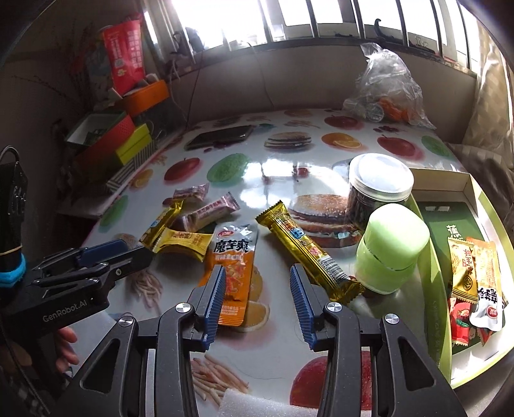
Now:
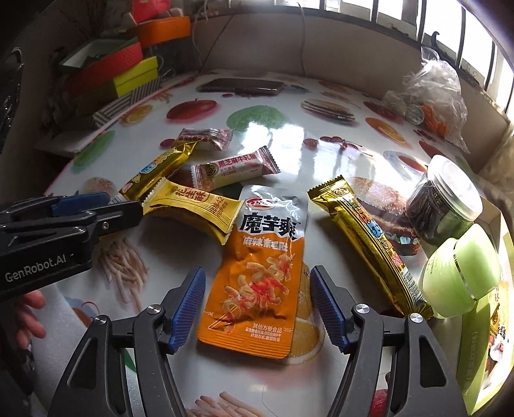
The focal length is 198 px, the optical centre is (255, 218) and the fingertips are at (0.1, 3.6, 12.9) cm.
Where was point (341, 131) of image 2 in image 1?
[296, 158]
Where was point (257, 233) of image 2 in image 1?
[223, 251]
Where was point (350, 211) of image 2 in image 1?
[279, 225]
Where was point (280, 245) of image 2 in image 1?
[236, 257]
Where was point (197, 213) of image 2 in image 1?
[185, 246]
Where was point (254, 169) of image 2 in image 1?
[221, 211]
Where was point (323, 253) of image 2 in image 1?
[268, 257]
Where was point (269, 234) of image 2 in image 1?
[230, 251]
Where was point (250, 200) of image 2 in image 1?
[220, 233]
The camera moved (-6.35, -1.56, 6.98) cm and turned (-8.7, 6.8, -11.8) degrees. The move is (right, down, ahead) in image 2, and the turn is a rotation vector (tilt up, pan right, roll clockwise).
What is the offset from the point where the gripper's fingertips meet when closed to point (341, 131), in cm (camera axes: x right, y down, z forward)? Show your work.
In image 1: (296, 158)
Lens distortion: too large to triangulate
Depth by eye ≈ 23.4 cm
Right of the camera ≈ 11.8 cm
Down from the camera ≈ -11.9 cm
From the fingertips = (right, down, depth) - fingertips = (11.8, -11.9, 23.4) - (0.1, 3.6, 12.9) = (11.7, -15.5, 10.5) cm
Between the fingers? no
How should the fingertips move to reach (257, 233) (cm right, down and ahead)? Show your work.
In image 1: (223, 251)
Lens distortion: small
Corrected for the turn = (223, 251) rotated by (8.7, -6.8, 11.8) degrees = (196, 212)
Shift in x = 196 - 257 = -61 px
Pixels from centre = 196 - 255 = -59 px
Depth = (focal length · move right - pixels from centre · move ahead) / shift = (198 · (-6.35) - (-59) · 6.98) / (-61) = (-1257.3 - (-411.82)) / (-61) = -845.48 / (-61) = 13.9 cm
Right of the camera = (x - centre x) · depth / focal length = (257 - 255) · 13.9 / 198 = 0.1 cm
Down from the camera = (y - centre y) · depth / focal length = (233 - 218) · 13.9 / 198 = 1.1 cm
From the fingertips = (right, down, depth) - fingertips = (0.1, 1.1, 13.9) - (0.1, 3.6, 12.9) = (0.0, -2.5, 1.0) cm
Between the fingers? no
